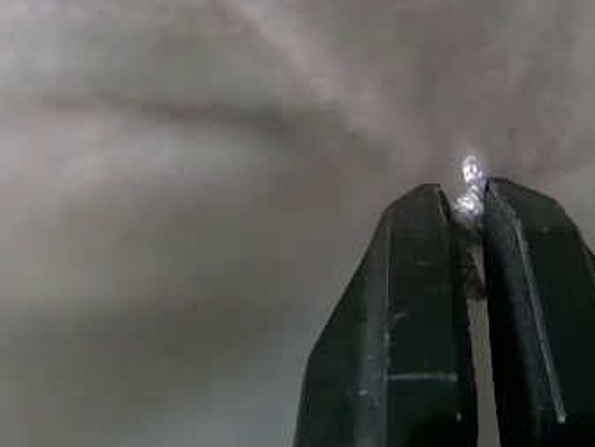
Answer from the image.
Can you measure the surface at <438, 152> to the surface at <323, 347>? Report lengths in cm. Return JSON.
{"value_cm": 4.0}

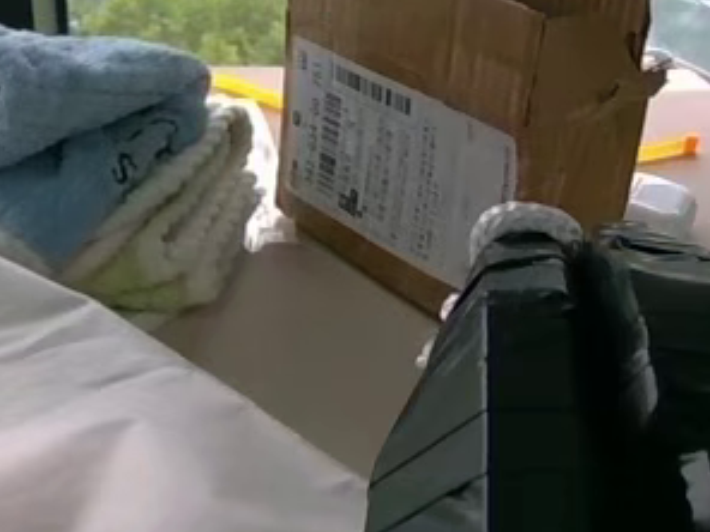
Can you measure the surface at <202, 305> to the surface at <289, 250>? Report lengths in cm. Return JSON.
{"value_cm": 4.7}

